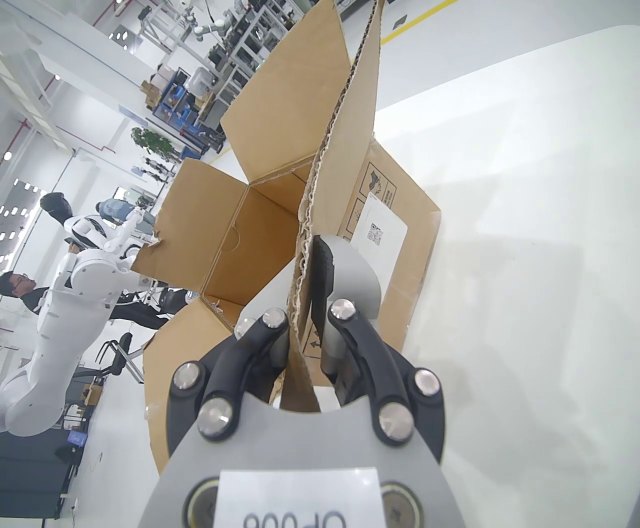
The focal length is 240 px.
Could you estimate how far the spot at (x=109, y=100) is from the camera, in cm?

approx. 443.1 centimetres

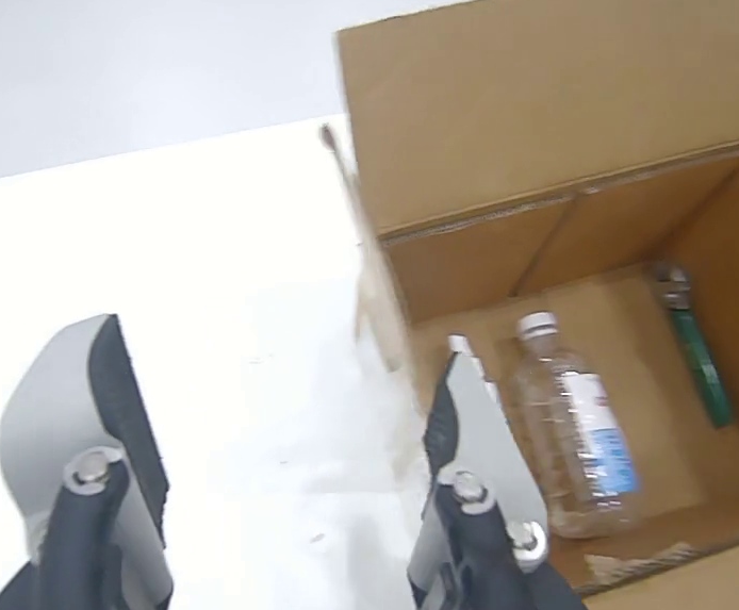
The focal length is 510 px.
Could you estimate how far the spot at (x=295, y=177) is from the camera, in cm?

approx. 56.2 centimetres

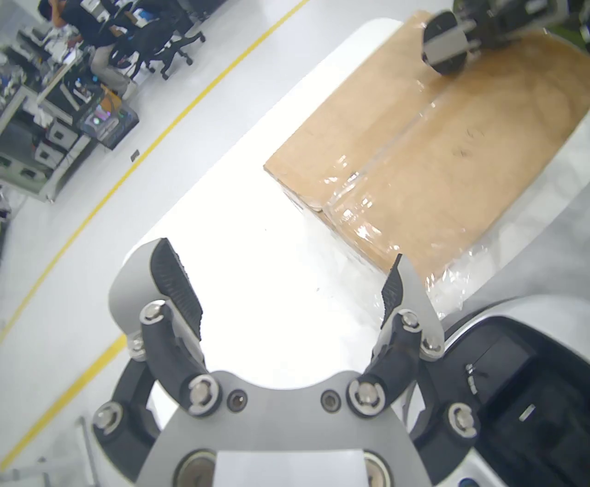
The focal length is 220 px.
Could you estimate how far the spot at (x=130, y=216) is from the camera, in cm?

approx. 180.9 centimetres

